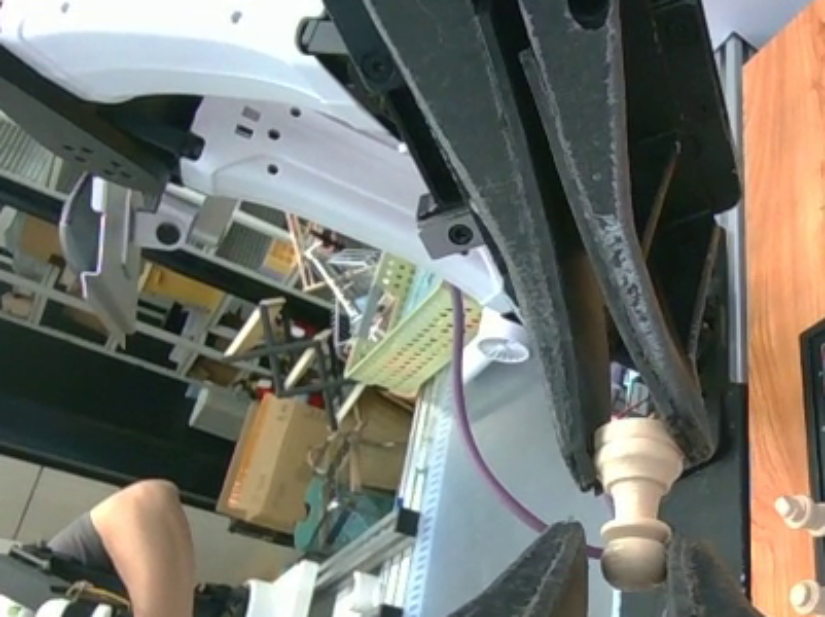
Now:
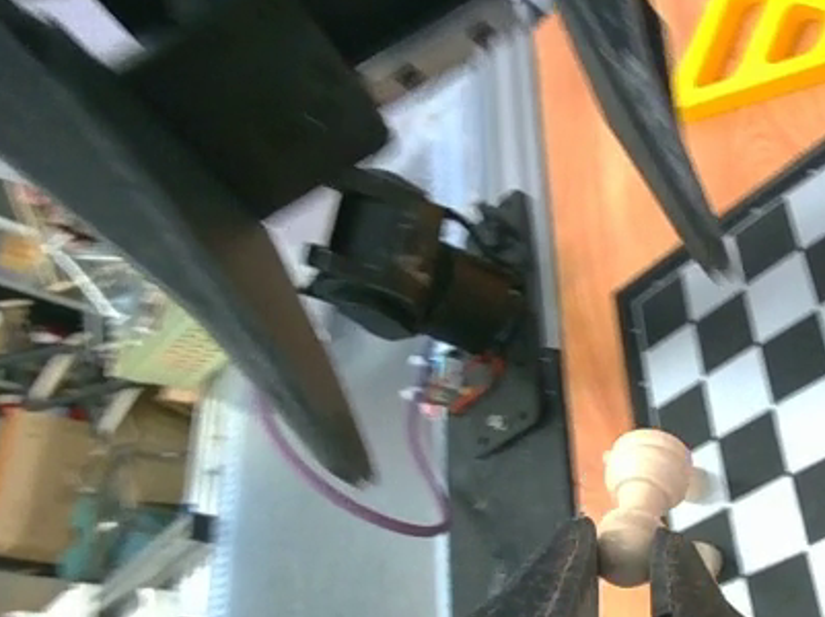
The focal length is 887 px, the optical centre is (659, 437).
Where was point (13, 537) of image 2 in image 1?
[258, 507]
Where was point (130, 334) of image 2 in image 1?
[363, 333]
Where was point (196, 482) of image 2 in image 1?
[408, 479]
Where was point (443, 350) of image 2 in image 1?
[633, 377]
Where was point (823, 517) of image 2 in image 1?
out of view
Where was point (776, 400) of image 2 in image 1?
out of view
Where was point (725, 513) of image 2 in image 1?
out of view
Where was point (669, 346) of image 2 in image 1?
out of view
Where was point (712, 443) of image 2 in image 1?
out of view
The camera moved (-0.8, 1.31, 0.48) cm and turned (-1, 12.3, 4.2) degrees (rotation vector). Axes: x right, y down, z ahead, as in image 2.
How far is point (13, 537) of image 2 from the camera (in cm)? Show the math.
In image 1: (258, 507)
Lens distortion: too large to triangulate
Depth by eye ~ 322.3 cm
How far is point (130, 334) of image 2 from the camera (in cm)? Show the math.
In image 1: (363, 333)
Lens distortion: small
With the camera's turn undone = (363, 333) rotated by (1, -12.3, -4.2) degrees = (122, 337)
Parallax in x = 122 - 130 = -8 px, too small to triangulate
Depth by eye ~ 100.8 cm
